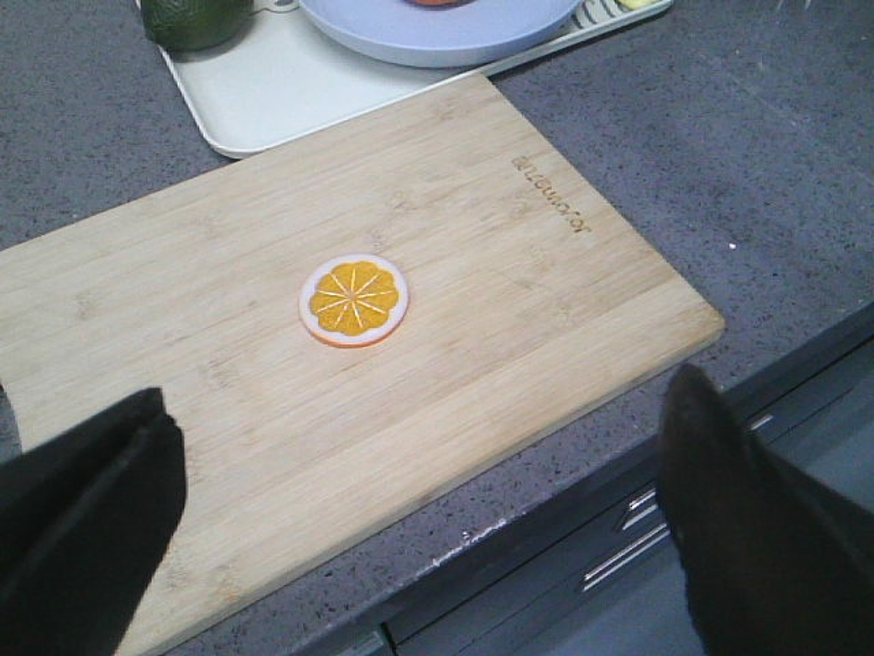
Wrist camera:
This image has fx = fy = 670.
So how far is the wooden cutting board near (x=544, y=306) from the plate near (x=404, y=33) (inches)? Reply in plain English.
Straight-line distance, the wooden cutting board near (x=544, y=306) to the plate near (x=404, y=33): 10.6 in.
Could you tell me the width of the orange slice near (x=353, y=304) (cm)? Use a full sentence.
The estimated width of the orange slice near (x=353, y=304) is 5.6 cm.
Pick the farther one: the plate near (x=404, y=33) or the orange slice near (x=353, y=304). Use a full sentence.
Checking the plate near (x=404, y=33) against the orange slice near (x=353, y=304), the farther from the camera turns out to be the plate.
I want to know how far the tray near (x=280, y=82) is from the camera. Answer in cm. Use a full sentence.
The estimated depth of the tray near (x=280, y=82) from the camera is 47.9 cm.
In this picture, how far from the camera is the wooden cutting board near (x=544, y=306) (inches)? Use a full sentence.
The camera is separated from the wooden cutting board near (x=544, y=306) by 13.7 in.
